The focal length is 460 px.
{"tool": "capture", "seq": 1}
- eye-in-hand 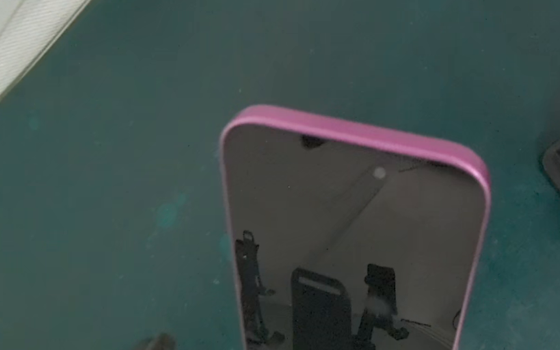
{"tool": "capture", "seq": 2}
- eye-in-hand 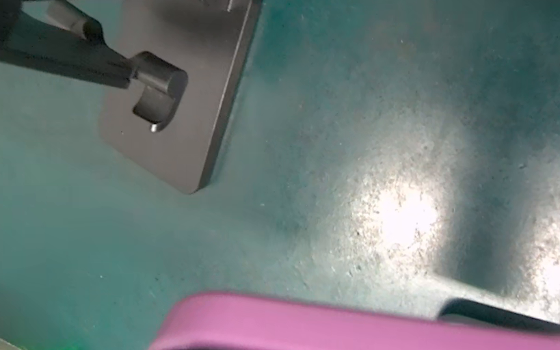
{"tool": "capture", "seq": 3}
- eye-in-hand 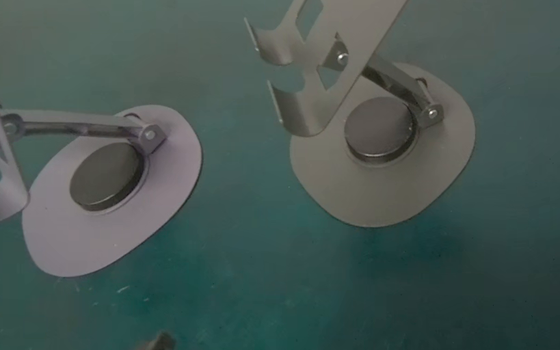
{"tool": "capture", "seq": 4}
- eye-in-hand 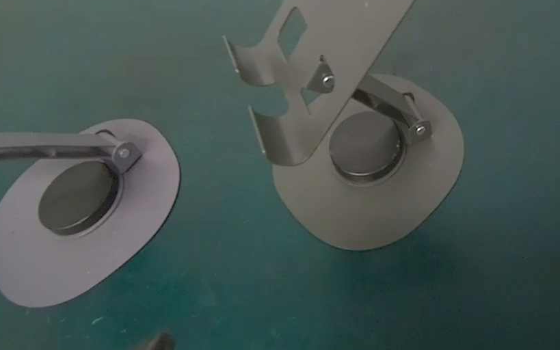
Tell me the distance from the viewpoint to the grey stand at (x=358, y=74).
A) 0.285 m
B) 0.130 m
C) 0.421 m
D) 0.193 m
B

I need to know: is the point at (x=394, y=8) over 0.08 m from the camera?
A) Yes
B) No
A

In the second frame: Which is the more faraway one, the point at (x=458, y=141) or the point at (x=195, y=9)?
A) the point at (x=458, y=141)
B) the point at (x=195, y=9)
B

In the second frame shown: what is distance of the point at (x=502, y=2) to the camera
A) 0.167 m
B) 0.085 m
A

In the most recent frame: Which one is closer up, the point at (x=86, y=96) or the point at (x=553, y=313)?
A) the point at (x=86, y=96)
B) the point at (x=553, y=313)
B

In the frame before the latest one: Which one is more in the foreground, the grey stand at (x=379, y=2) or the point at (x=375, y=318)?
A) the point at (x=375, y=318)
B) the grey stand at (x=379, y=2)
B

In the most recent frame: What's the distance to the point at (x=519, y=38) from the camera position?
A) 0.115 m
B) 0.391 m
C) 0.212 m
C

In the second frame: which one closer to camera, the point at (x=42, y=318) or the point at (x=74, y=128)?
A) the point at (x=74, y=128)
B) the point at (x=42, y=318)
A

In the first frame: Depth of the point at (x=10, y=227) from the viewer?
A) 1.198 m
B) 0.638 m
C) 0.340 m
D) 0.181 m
C

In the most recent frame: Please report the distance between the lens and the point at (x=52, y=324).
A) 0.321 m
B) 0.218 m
B

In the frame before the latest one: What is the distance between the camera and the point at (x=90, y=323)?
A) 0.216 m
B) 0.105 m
A

